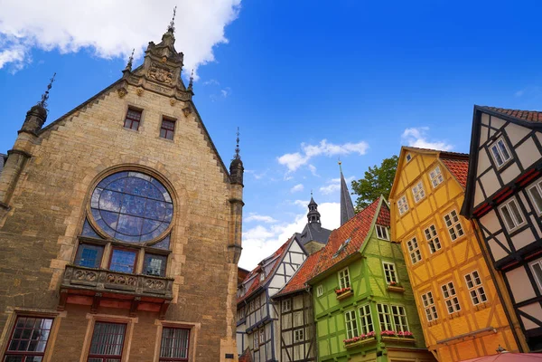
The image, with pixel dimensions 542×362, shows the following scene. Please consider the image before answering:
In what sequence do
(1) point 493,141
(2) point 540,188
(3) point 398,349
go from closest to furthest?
(2) point 540,188 < (1) point 493,141 < (3) point 398,349

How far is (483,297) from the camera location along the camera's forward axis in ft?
44.6

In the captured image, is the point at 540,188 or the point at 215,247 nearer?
the point at 540,188

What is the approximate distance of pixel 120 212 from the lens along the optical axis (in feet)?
52.0

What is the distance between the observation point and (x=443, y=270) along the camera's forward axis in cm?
1557

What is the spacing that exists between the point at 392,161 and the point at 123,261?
20.0 m

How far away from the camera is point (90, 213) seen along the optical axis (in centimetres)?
1517

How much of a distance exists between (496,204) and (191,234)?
42.1ft

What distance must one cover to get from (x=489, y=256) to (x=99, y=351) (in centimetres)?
1497

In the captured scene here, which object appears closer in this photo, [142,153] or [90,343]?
[90,343]

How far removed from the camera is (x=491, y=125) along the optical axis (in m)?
14.2

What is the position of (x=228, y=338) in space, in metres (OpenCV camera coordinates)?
(-1.80, 6.71, 15.07)

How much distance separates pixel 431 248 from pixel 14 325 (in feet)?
56.1

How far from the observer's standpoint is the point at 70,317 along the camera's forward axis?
1281cm

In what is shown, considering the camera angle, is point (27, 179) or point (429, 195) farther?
point (429, 195)

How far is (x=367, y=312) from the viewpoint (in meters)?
17.9

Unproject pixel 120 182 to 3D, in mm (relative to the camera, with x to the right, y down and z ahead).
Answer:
(-7080, 64, 16578)

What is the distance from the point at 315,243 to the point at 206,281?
120ft

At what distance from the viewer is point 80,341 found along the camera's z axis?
41.2ft

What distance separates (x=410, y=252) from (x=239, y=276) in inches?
913

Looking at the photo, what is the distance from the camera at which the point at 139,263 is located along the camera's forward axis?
48.8 feet

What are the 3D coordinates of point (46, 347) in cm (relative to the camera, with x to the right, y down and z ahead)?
(-770, 572, 1209)

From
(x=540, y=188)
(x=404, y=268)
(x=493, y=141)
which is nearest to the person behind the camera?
(x=540, y=188)
